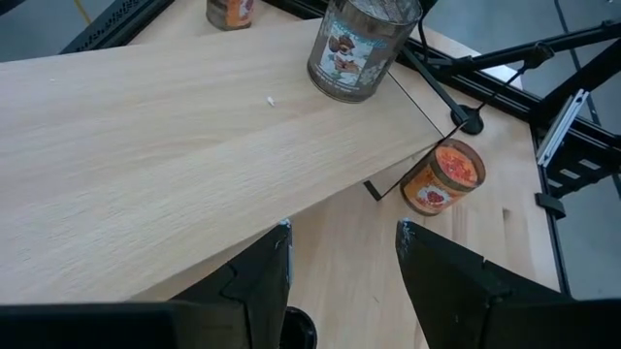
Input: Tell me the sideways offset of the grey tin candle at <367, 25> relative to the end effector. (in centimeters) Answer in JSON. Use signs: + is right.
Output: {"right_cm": 3.2}
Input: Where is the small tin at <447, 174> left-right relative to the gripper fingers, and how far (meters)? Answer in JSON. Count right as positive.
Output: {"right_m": 0.157}
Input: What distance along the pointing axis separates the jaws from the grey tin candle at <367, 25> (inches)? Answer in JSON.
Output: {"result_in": 6.8}
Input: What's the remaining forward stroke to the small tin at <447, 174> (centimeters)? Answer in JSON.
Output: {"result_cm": 27.3}
